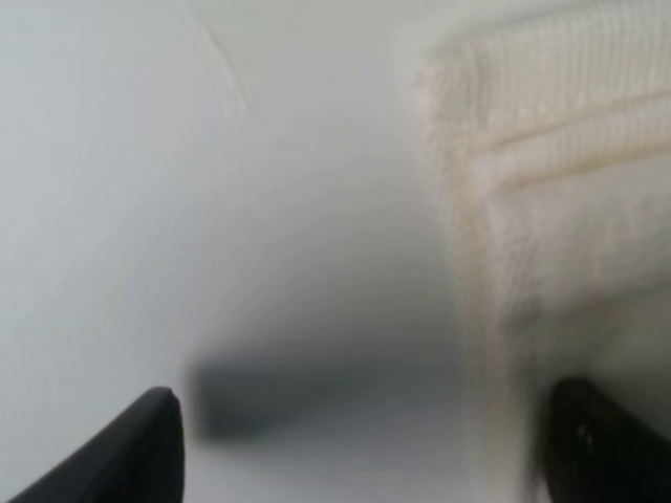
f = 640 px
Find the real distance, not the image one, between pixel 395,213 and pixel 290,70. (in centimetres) 2.7 centimetres
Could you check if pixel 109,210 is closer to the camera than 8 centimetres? No
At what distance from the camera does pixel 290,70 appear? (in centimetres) 9.3 centimetres
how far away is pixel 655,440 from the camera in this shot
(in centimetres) 8.7 centimetres
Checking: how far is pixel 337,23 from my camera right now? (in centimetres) 9.0 centimetres
